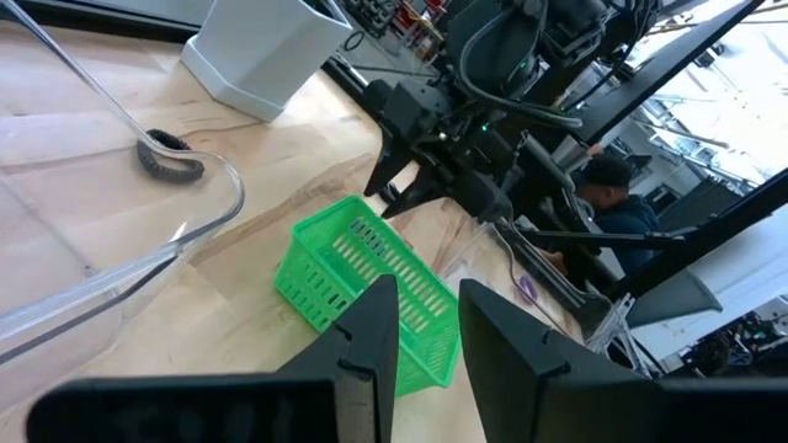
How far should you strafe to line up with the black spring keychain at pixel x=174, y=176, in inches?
left by 7.1 in

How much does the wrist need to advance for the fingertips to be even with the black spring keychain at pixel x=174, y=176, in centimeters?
19.7 cm

